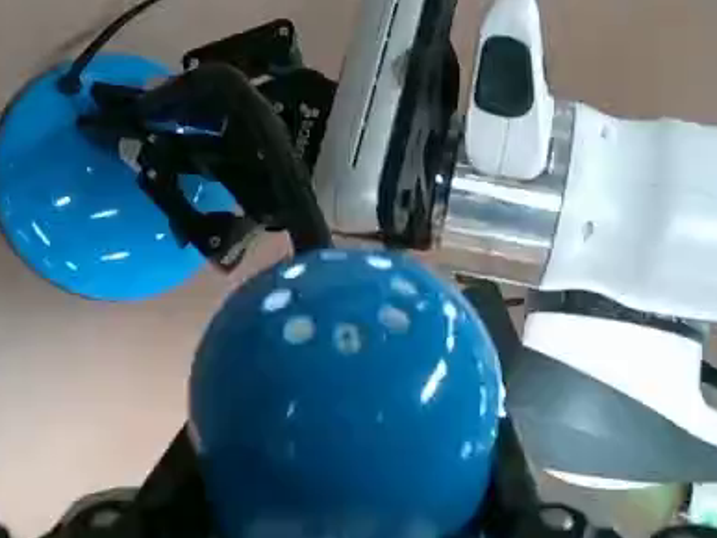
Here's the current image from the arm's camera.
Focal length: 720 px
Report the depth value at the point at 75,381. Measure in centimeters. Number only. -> 40.9
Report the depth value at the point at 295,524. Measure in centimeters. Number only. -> 10.7
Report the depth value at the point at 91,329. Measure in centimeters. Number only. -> 41.3
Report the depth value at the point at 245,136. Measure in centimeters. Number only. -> 30.1
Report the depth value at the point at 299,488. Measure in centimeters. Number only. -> 10.5
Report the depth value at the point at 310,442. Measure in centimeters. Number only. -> 10.3
